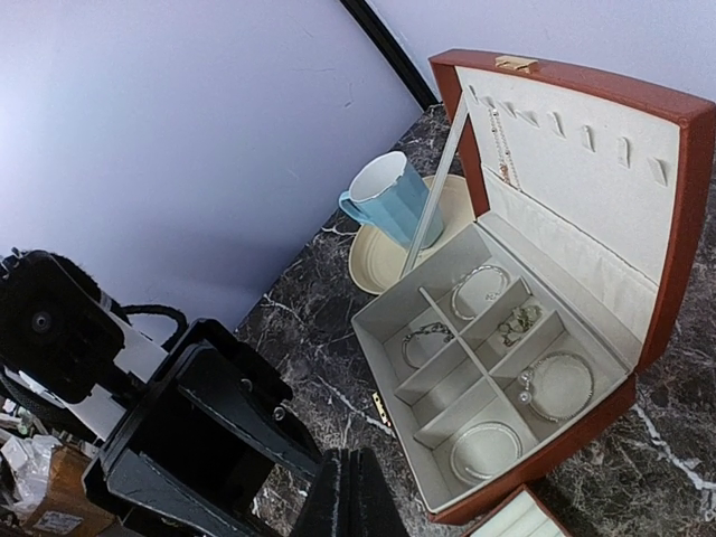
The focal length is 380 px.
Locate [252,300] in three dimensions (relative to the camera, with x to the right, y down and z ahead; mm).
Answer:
(-187, 61, 737)

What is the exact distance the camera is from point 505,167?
0.970ft

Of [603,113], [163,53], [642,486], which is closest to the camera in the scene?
[603,113]

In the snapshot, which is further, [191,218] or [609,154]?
[191,218]

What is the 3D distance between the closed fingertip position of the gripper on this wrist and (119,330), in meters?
0.098

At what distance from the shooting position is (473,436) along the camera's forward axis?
29.7 centimetres

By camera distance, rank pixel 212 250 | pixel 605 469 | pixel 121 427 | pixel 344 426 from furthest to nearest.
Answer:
pixel 212 250 → pixel 344 426 → pixel 605 469 → pixel 121 427

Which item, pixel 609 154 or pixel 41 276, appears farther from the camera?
pixel 609 154

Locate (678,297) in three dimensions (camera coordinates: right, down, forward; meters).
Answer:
(0.180, 0.015, 0.154)

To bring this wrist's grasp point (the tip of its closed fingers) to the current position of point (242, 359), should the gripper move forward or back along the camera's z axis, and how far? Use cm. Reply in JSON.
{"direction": "forward", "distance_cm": 8.3}

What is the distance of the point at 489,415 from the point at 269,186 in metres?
0.543

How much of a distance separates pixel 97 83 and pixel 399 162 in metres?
0.499

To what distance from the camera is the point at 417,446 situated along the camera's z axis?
29.5 cm

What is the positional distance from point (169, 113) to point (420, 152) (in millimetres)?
437

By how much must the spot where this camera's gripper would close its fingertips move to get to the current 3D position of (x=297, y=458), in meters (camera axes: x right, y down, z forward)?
(-0.015, 0.004, 0.009)

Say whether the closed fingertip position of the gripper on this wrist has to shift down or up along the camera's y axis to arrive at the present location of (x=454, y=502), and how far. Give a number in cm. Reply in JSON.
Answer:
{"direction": "down", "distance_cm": 10.8}

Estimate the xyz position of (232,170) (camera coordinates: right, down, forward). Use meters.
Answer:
(-0.203, -0.174, 0.641)

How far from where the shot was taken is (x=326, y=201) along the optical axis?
0.749 meters

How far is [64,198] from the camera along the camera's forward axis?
1.668 ft

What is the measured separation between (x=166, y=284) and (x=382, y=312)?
43.5 cm

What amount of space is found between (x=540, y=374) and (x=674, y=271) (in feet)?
0.573

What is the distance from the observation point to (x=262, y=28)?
58.2 cm

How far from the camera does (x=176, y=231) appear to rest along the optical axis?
2.045 ft

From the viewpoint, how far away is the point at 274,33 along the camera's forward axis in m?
0.596

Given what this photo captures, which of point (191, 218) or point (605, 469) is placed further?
point (191, 218)

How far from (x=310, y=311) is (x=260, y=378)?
38.8cm

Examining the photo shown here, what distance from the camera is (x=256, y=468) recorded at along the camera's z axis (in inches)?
6.18
